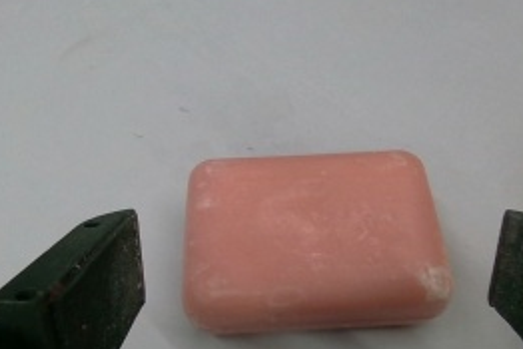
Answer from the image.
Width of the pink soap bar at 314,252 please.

2.9 in or so.

